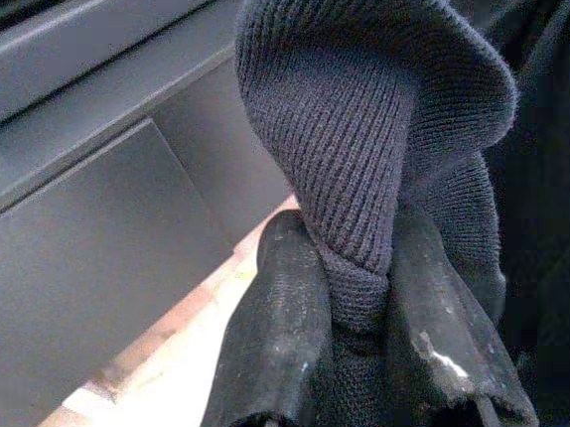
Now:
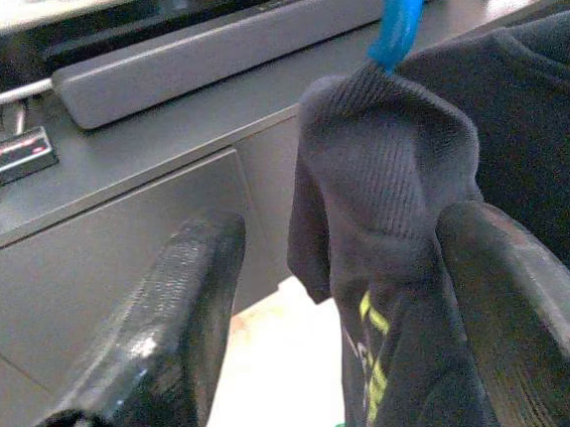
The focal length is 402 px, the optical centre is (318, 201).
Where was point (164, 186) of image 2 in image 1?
[83, 170]
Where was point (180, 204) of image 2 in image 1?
[106, 186]
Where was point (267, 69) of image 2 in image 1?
[172, 31]
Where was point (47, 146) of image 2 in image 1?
out of view
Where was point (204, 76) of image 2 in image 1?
[104, 50]
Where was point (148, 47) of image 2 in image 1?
[31, 26]
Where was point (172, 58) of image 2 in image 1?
[62, 34]
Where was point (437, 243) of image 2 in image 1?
on the gripper
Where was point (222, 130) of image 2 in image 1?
[133, 102]
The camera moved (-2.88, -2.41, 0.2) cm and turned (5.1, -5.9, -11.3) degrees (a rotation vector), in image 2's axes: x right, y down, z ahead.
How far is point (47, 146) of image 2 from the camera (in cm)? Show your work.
Same point in image 1: out of view, so can't triangulate
Estimated depth ~ 55.5 cm
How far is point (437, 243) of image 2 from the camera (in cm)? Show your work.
Same point in image 1: it moves with the camera, so can't triangulate
Estimated depth ~ 10.4 cm
